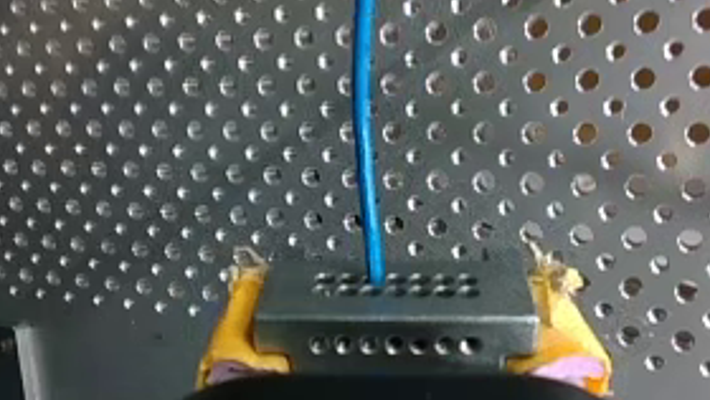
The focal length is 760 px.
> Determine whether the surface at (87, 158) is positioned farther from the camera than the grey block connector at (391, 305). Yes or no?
yes
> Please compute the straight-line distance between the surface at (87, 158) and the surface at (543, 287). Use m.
0.318 m
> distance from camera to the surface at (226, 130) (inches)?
14.1 in
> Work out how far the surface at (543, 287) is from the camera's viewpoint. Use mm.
126 mm
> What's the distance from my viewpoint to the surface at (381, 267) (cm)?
12.4 cm
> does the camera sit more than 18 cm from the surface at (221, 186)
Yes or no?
yes
